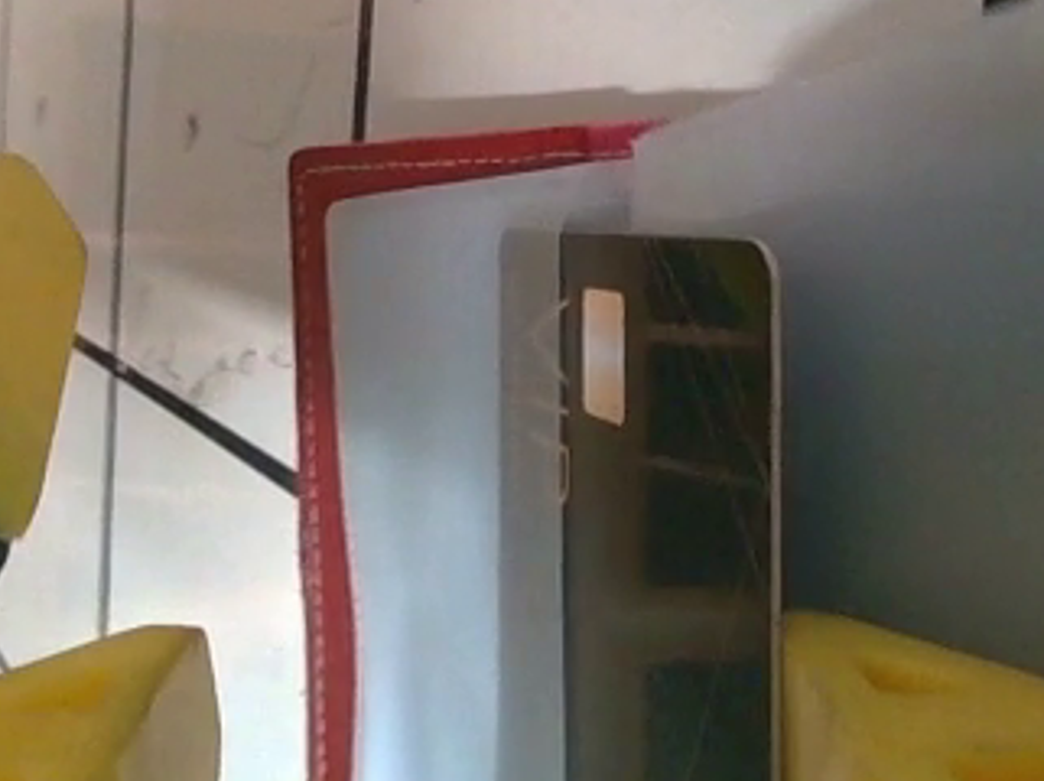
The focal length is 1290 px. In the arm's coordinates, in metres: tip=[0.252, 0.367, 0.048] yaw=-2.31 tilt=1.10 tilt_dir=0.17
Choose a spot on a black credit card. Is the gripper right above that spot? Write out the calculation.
Black credit card: at (671, 623)
Where the gripper would land: (669, 652)
Offset right in the image ≈ 0.001 m
Offset up in the image ≈ 0.002 m
Image right, in the arm's axes = (cos(yaw), sin(yaw)) = (cos(-2.31), sin(-2.31)) = (-0.674, -0.739)
Image up, in the arm's axes = (-sin(yaw), cos(yaw)) = (0.739, -0.674)
Move = offset right * image right + offset up * image up = 0.001 * (-0.674, -0.739) + 0.002 * (0.739, -0.674) = (0.001, -0.002) m
Goal = tip + move = (0.252, 0.367) + (0.001, -0.002) = (0.253, 0.365) m
Distance to move = sqrt(0.001^2 + (-0.002)^2) = 0.002 m
Lined up (within 0.02 m)? 0.002 < 0.02, so yes
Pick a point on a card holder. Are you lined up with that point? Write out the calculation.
Card holder: at (320, 558)
Where the gripper would land: (669, 652)
Offset right in the image ≈ -0.084 m
Offset up in the image ≈ -0.002 m
Image right, in the arm's axes = (cos(yaw), sin(yaw)) = (cos(-2.31), sin(-2.31)) = (-0.674, -0.739)
Image up, in the arm's axes = (-sin(yaw), cos(yaw)) = (0.739, -0.674)
Move = offset right * image right + offset up * image up = -0.084 * (-0.674, -0.739) + (-0.002) * (0.739, -0.674) = (0.055, 0.063) m
Goal = tip + move = (0.252, 0.367) + (0.055, 0.063) = (0.307, 0.430) m
Distance to move = sqrt(0.055^2 + 0.063^2) = 0.084 m
Lined up (within 0.02 m)? 0.084 >= 0.02, so no
